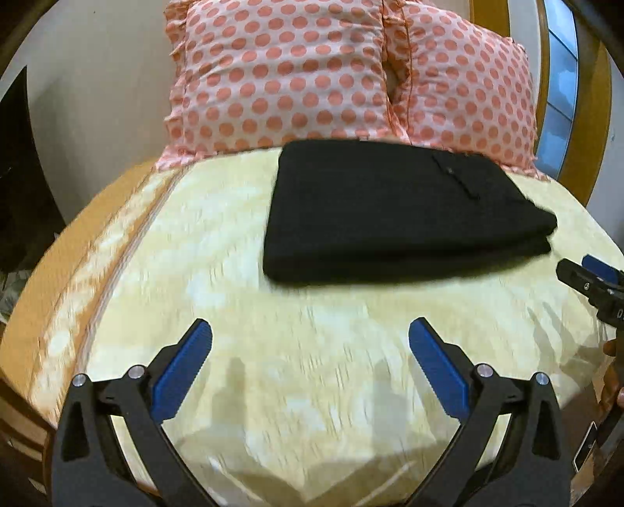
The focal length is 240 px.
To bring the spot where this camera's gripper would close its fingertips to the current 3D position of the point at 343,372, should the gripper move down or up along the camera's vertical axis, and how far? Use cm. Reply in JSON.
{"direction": "down", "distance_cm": 3.1}

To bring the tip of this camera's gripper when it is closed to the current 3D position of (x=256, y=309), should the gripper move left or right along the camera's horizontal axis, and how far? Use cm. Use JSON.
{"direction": "left", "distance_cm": 3.7}

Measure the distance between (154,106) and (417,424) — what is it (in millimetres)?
719

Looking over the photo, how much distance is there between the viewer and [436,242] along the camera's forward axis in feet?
0.517

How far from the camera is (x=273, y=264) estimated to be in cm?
16.3

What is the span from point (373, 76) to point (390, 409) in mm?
493

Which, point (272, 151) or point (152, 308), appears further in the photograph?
point (272, 151)

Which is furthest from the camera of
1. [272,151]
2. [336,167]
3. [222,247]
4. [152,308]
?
[272,151]

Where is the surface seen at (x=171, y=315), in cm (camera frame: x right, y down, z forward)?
(-10.1, 4.4, 14.9)

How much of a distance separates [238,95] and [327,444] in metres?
0.469

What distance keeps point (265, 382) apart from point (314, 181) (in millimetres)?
184

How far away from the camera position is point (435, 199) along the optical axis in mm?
214

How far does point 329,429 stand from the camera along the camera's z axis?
9.9cm

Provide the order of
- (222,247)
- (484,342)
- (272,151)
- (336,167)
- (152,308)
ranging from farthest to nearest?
1. (272,151)
2. (336,167)
3. (222,247)
4. (152,308)
5. (484,342)

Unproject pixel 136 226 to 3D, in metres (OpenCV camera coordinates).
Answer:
(-0.219, -0.036, 0.241)

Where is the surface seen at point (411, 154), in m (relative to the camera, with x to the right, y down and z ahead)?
(0.138, -0.139, 0.286)

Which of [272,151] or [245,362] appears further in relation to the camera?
[272,151]

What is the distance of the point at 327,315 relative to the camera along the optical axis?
5.97 inches

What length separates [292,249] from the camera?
0.540 ft

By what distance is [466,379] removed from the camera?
0.195 ft

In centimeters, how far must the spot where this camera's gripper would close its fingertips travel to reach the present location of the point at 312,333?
1.8

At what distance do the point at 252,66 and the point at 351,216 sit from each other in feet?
1.163

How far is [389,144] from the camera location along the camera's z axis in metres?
0.304

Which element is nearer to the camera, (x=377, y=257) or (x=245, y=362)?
(x=245, y=362)

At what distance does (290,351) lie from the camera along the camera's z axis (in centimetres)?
13.4

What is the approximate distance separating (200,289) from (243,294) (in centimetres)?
3.6

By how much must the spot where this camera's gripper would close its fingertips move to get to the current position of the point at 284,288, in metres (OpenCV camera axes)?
(-0.018, -0.011, 0.038)
